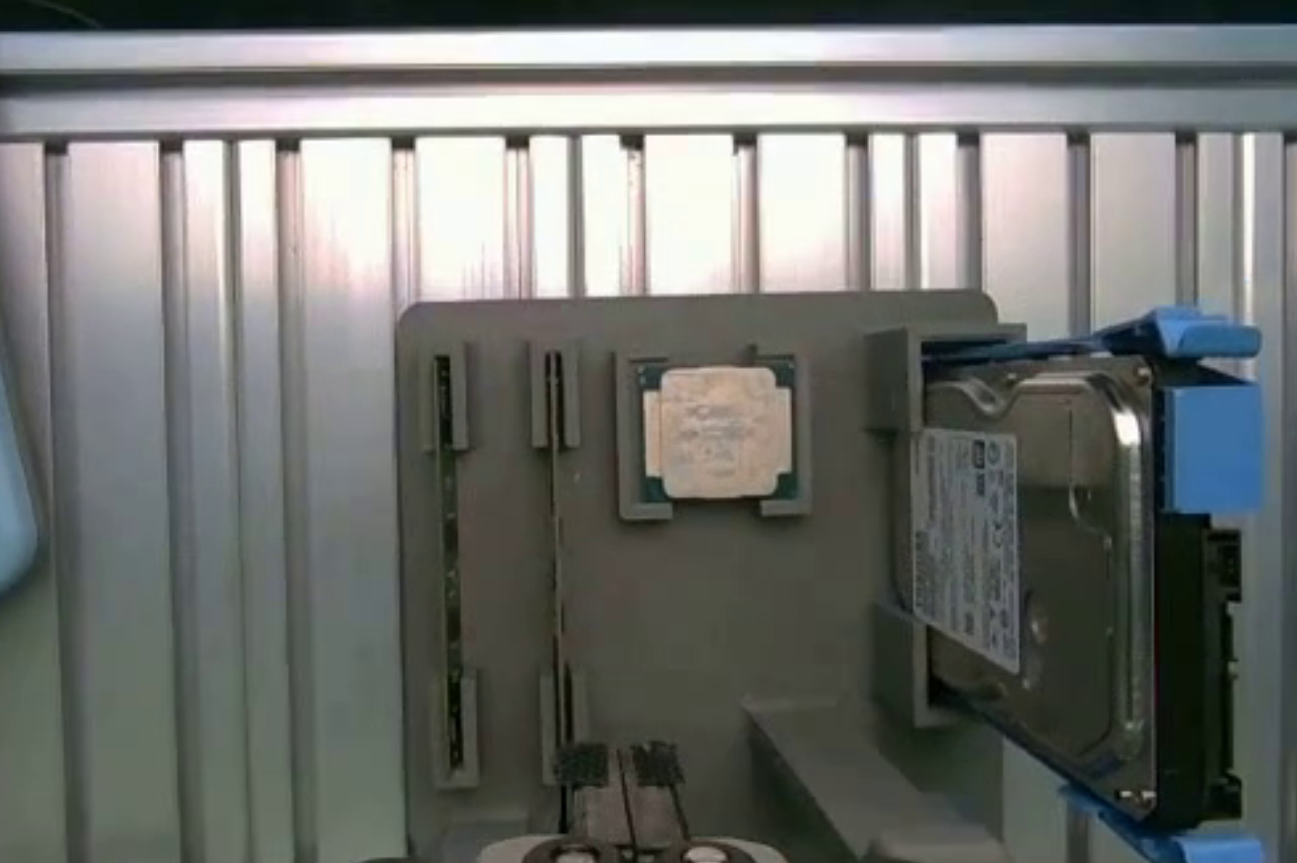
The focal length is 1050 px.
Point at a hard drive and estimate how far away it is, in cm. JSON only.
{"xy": [1075, 602], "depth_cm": 23.8}
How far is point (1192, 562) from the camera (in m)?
0.21
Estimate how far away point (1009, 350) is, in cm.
29.0
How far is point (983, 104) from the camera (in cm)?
36.8
